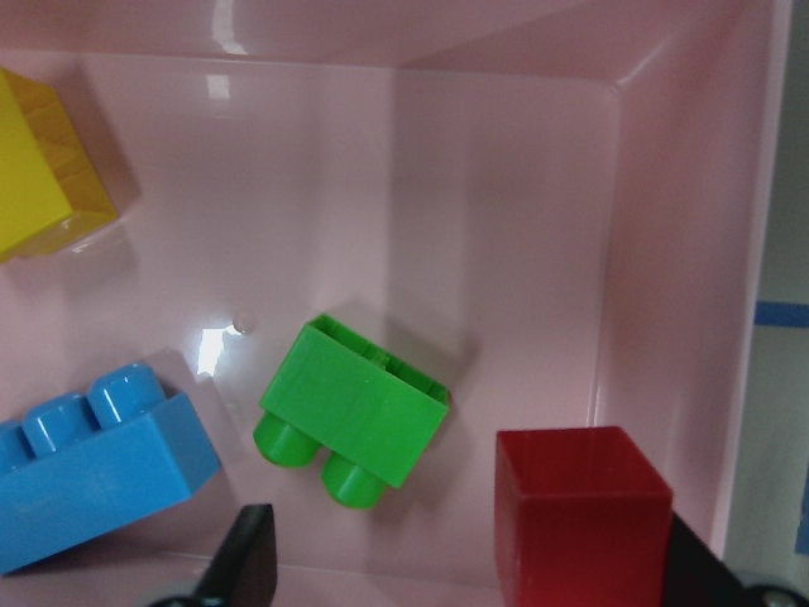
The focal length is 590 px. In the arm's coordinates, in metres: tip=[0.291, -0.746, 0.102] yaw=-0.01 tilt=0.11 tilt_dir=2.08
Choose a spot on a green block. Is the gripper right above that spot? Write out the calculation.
Green block: at (341, 395)
Spot straight below the gripper: (447, 432)
Gap right in the picture ≈ -0.040 m
Gap up in the picture ≈ 0.023 m
Picture right, in the arm's axes = (cos(yaw), sin(yaw)) = (cos(-0.01), sin(-0.01)) = (1.000, -0.010)
Picture up, in the arm's axes = (-sin(yaw), cos(yaw)) = (0.010, 1.000)
Move = gap right × picture right + gap up × picture up = -0.040 × (1.000, -0.010) + 0.023 × (0.010, 1.000) = (-0.040, 0.023) m
New position = tip + move = (0.291, -0.746) + (-0.040, 0.023) = (0.251, -0.723) m
Length of the move = √((-0.040)² + 0.023²) = 0.046 m
Lined up (within 0.02 m)? 0.046 ≥ 0.02, so no
